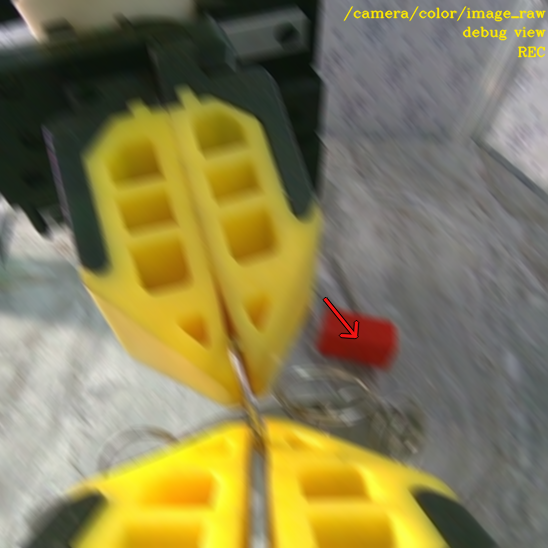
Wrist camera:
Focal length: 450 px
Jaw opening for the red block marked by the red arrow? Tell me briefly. 0.040 metres wide.
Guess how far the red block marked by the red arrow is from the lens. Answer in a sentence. That's 0.368 metres.
